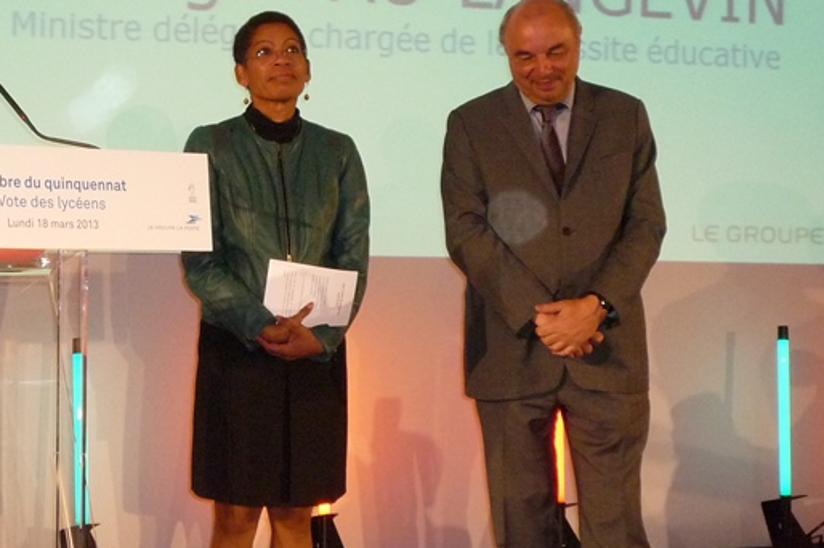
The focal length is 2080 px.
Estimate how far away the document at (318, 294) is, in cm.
483.0
